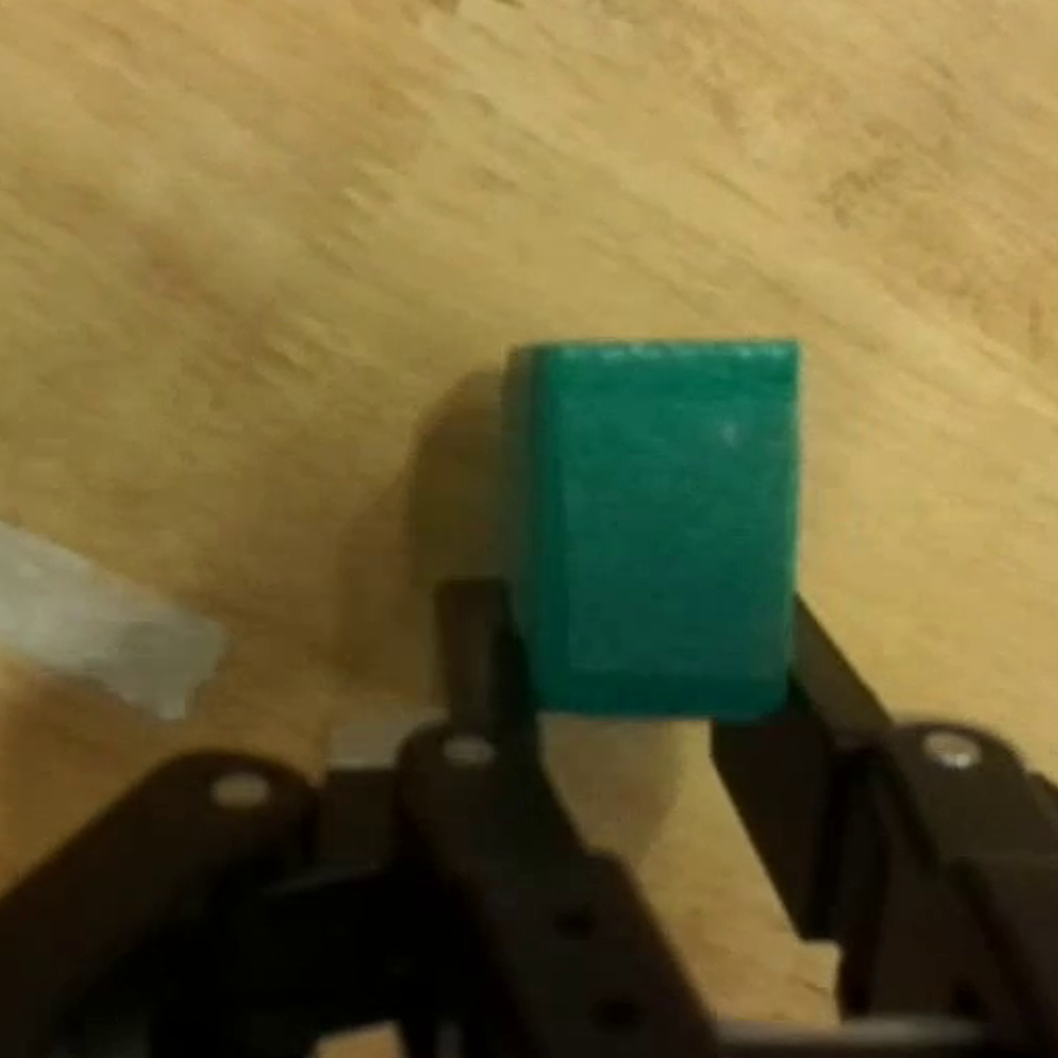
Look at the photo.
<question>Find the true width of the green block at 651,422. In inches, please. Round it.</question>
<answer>1</answer>
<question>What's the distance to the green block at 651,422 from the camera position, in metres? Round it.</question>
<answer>0.14</answer>
